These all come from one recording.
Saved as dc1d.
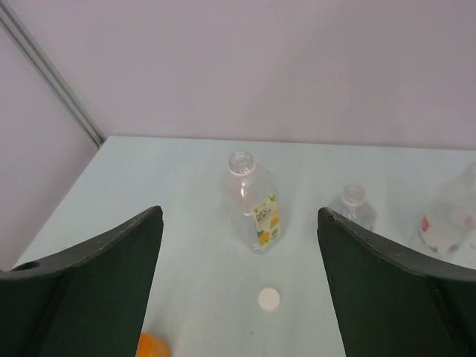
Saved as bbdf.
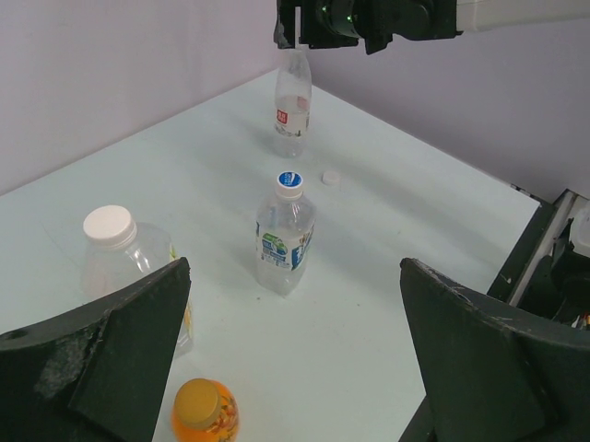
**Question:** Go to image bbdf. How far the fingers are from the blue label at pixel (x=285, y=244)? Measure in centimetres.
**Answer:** 28cm

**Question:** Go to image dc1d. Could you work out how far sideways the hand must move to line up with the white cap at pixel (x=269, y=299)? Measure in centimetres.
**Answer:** right 5cm

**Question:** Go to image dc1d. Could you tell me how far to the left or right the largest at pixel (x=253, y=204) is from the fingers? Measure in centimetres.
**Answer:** right 2cm

